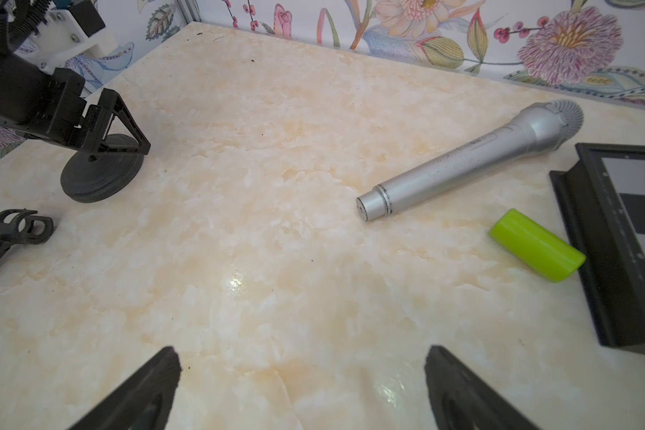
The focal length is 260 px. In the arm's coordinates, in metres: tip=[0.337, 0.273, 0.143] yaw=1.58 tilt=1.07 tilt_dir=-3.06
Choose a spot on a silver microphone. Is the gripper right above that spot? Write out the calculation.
Silver microphone: pixel (544, 124)
Where the gripper would land: (327, 388)
Offset right in the picture ≈ 0.231 m
Offset up in the picture ≈ 0.206 m
Picture right, in the arm's axes = (cos(yaw), sin(yaw)) = (cos(1.58), sin(1.58)) = (-0.009, 1.000)
Picture up, in the arm's axes = (-sin(yaw), cos(yaw)) = (-1.000, -0.009)
Move = offset right × picture right + offset up × picture up = 0.231 × (-0.009, 1.000) + 0.206 × (-1.000, -0.009) = (-0.208, 0.229) m
New position = tip + move = (0.337, 0.273) + (-0.208, 0.229) = (0.129, 0.502) m
Length of the move = √((-0.208)² + 0.229²) = 0.309 m
Lined up (within 0.02 m)? 0.309 ≥ 0.02, so no
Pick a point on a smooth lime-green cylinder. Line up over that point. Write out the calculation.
Smooth lime-green cylinder: pixel (532, 243)
Where the gripper would land: (327, 388)
Offset right in the picture ≈ 0.181 m
Offset up in the picture ≈ 0.095 m
Picture right, in the arm's axes = (cos(yaw), sin(yaw)) = (cos(1.58), sin(1.58)) = (-0.009, 1.000)
Picture up, in the arm's axes = (-sin(yaw), cos(yaw)) = (-1.000, -0.009)
Move = offset right × picture right + offset up × picture up = 0.181 × (-0.009, 1.000) + 0.095 × (-1.000, -0.009) = (-0.097, 0.180) m
New position = tip + move = (0.337, 0.273) + (-0.097, 0.180) = (0.240, 0.453) m
Length of the move = √((-0.097)² + 0.180²) = 0.204 m
Lined up before the move (within 0.02 m)? 0.204 ≥ 0.02, so no
